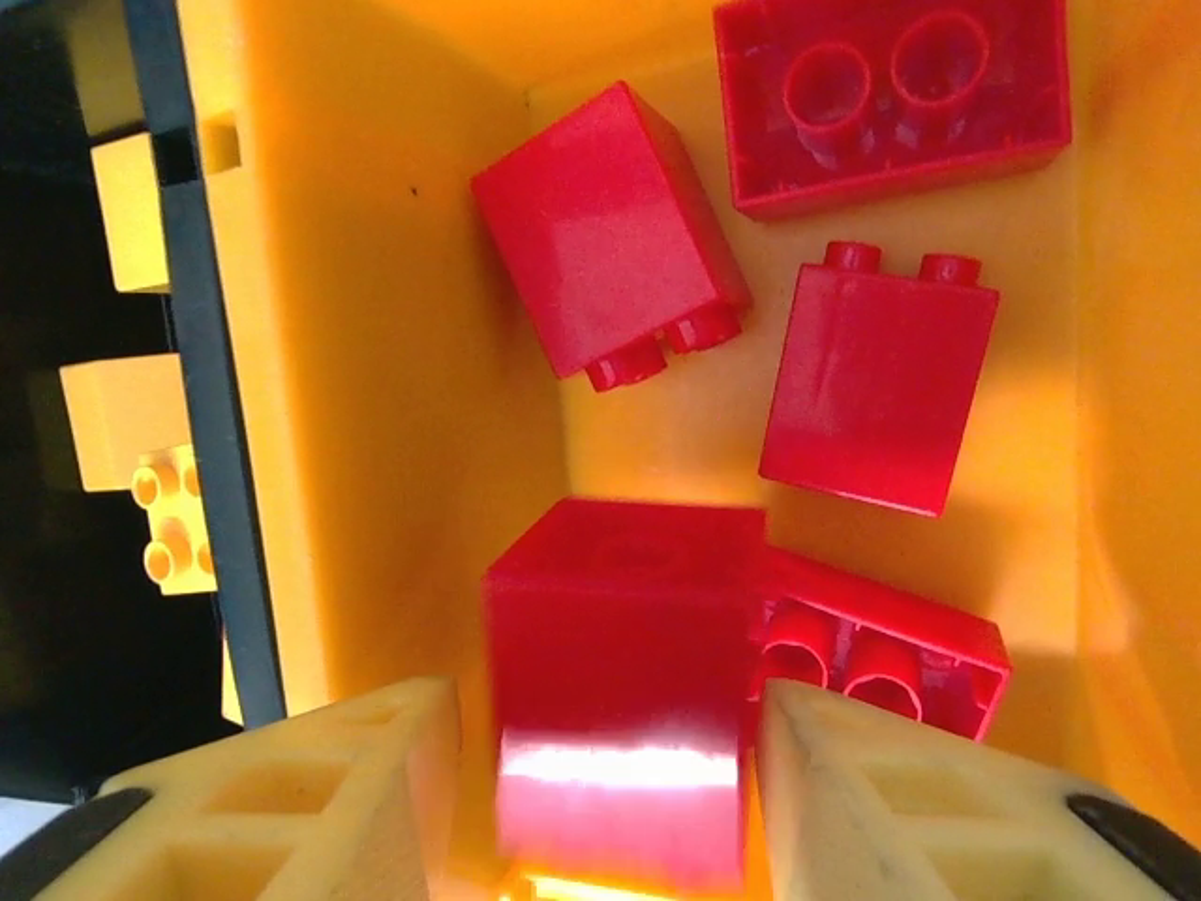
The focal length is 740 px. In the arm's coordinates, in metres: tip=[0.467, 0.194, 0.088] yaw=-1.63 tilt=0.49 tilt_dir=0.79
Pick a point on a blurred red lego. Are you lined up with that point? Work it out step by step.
Blurred red lego: at (620, 693)
Where the gripper would land: (607, 714)
Error right in the image ≈ 0.004 m
Error up in the image ≈ 0.005 m
Image right, in the arm's axes = (cos(yaw), sin(yaw)) = (cos(-1.63), sin(-1.63)) = (-0.059, -0.998)
Image up, in the arm's axes = (-sin(yaw), cos(yaw)) = (0.998, -0.059)
Move = error right × image right + error up × image up = 0.004 × (-0.059, -0.998) + 0.005 × (0.998, -0.059) = (0.005, -0.004) m
New position = tip + move = (0.467, 0.194) + (0.005, -0.004) = (0.472, 0.190) m
Length of the move = √(0.005² + (-0.004)²) = 0.006 m
Lined up (within 0.02 m)? 0.006 < 0.02, so yes
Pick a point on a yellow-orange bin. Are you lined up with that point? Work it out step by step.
Yellow-orange bin: at (355, 376)
Where the gripper would land: (607, 714)
Error right in the image ≈ -0.039 m
Error up in the image ≈ 0.042 m
Image right, in the arm's axes = (cos(yaw), sin(yaw)) = (cos(-1.63), sin(-1.63)) = (-0.059, -0.998)
Image up, in the arm's axes = (-sin(yaw), cos(yaw)) = (0.998, -0.059)
Move = error right × image right + error up × image up = -0.039 × (-0.059, -0.998) + 0.042 × (0.998, -0.059) = (0.044, 0.036) m
New position = tip + move = (0.467, 0.194) + (0.044, 0.036) = (0.511, 0.230) m
Length of the move = √(0.044² + 0.036²) = 0.057 m
Lined up (within 0.02 m)? 0.057 ≥ 0.02, so no
